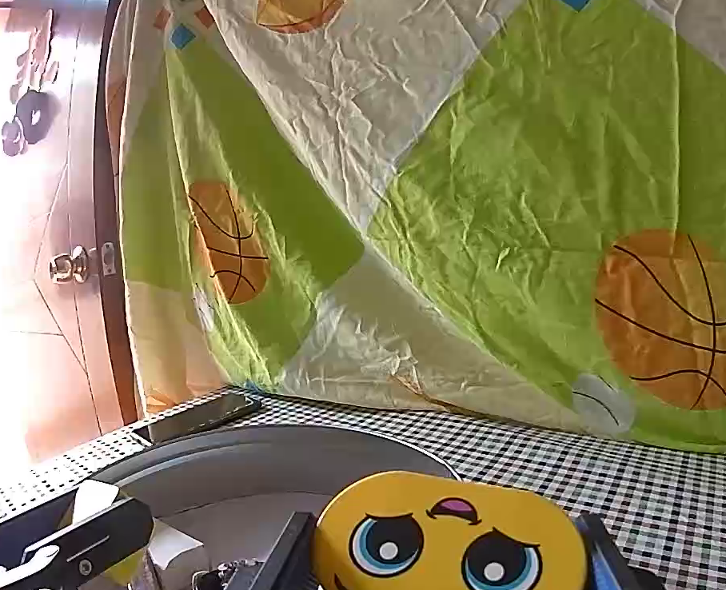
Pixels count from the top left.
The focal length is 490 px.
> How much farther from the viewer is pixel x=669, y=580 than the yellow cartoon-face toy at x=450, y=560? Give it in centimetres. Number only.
12.7
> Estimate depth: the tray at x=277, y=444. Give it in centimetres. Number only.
35.4
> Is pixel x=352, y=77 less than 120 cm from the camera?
Yes
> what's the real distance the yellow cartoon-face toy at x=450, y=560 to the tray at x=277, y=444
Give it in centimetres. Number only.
28.2
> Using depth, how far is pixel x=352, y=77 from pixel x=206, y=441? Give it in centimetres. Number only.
37.9
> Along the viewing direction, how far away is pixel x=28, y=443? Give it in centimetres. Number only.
115.9
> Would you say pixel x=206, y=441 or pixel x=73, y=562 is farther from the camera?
pixel x=206, y=441
